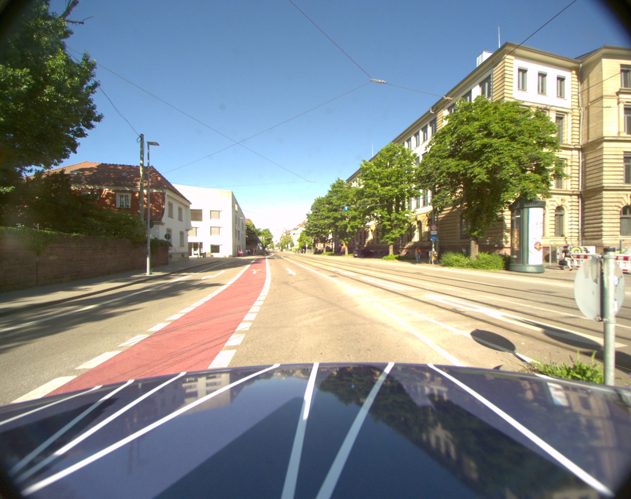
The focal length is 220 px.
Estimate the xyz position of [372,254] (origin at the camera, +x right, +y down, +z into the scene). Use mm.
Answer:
(10051, 453, 39783)

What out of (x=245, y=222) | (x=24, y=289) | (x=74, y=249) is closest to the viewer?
(x=24, y=289)

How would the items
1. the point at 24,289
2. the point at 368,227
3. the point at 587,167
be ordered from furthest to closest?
the point at 368,227 → the point at 587,167 → the point at 24,289

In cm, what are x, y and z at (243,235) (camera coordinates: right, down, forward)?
(-2179, -475, 6564)

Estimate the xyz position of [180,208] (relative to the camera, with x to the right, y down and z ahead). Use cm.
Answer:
(-1736, -549, 2822)

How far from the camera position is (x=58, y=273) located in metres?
10.6

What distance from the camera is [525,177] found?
13344 millimetres

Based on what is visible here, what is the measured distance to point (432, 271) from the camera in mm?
15730

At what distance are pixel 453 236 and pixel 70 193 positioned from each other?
108ft

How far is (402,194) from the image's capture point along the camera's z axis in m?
25.2

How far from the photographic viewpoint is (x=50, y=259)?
10218mm

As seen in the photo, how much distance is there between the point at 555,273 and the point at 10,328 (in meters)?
23.6

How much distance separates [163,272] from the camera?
17010mm

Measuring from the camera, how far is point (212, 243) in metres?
44.8

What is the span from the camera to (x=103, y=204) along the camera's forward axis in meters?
21.6

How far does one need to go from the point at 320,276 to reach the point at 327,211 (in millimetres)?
31966

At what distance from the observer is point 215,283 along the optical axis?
11858 mm

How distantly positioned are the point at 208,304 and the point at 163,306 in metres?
1.41

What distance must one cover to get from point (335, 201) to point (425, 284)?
3311 centimetres

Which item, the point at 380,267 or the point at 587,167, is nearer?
the point at 380,267

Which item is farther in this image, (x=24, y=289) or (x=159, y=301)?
(x=24, y=289)

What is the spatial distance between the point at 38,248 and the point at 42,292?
1.95 meters

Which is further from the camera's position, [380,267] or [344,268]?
[380,267]
